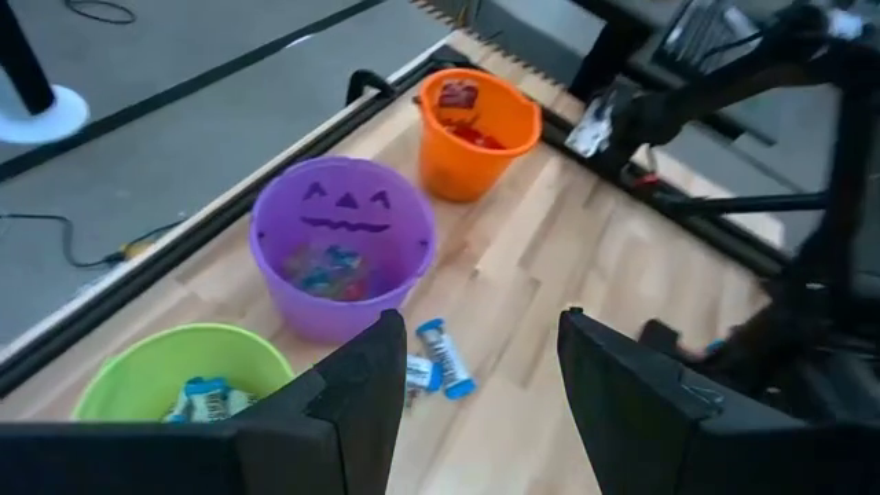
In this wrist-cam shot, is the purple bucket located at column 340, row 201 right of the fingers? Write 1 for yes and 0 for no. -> 0
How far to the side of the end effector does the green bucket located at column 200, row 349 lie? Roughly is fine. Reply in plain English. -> 0.22 m to the left, roughly.
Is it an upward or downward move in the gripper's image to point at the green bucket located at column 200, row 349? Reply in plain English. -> It's down.
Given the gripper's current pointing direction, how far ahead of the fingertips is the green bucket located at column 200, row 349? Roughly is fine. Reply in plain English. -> About 0.23 m, forward only.
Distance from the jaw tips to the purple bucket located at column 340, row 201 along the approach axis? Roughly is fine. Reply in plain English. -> Still 0.41 m.
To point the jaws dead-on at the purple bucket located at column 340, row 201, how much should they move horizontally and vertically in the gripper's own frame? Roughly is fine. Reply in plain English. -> It's 0.13 m to the left and 0.07 m down in the gripper's frame.
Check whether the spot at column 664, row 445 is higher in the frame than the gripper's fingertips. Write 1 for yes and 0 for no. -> 0.
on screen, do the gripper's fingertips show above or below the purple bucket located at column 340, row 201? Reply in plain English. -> The gripper's fingertips appear below the purple bucket located at column 340, row 201 in the photo.
